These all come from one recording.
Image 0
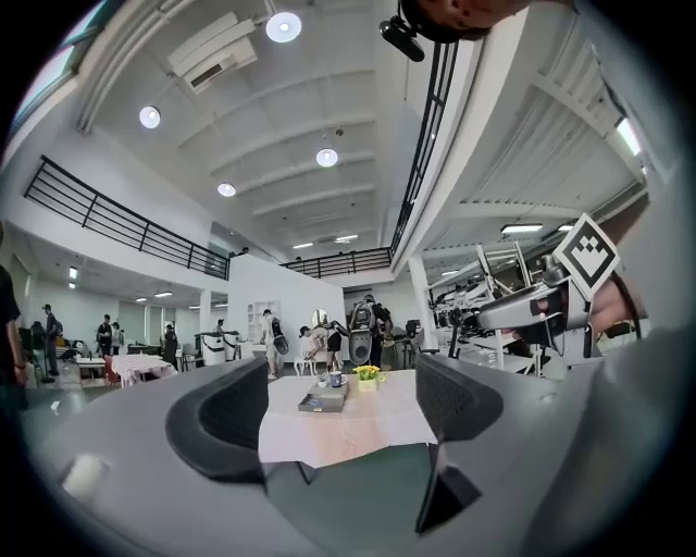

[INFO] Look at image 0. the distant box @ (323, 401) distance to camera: 0.79 meters
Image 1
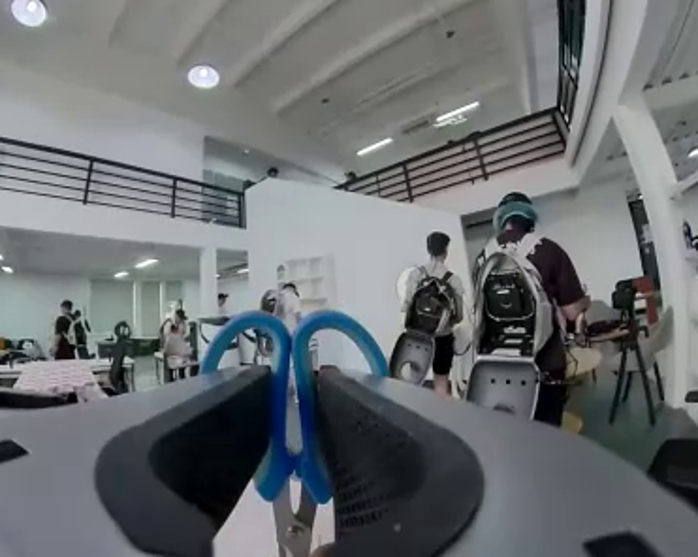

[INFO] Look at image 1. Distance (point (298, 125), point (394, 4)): 3.87 meters
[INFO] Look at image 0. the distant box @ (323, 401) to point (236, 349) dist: 4.23 meters
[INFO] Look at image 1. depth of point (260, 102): 5.73 meters
